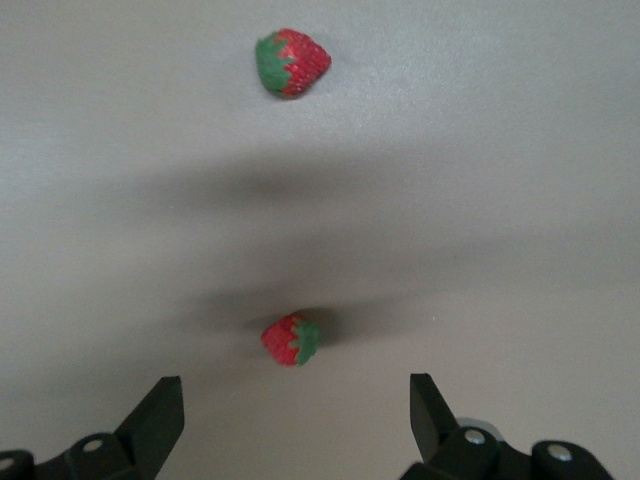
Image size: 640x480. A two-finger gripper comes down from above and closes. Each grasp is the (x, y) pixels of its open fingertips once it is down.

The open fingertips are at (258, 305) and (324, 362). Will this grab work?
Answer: Yes

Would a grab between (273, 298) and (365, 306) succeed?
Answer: No

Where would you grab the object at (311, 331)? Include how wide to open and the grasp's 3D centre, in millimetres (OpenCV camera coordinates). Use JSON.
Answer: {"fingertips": [[247, 326], [335, 340]], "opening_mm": 59, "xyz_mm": [-20, 60, 252]}

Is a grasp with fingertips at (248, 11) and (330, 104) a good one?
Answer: Yes

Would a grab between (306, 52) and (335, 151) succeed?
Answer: No

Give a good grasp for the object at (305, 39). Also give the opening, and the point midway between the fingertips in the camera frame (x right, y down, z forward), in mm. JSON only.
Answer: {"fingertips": [[273, 12], [312, 109]], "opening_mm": 53, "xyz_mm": [-16, -97, 209]}

